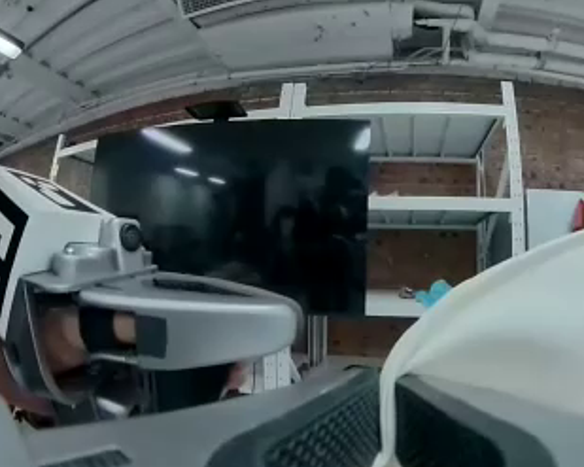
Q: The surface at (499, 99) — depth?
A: 147 centimeters.
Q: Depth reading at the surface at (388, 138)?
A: 142 centimeters.
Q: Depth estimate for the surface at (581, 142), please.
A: 122 centimeters.
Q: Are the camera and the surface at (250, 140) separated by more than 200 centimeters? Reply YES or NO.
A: NO.
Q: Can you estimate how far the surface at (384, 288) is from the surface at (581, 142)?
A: 172 centimeters.
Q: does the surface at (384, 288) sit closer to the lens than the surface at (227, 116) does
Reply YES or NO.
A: NO.
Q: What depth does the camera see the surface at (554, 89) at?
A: 132 centimeters.
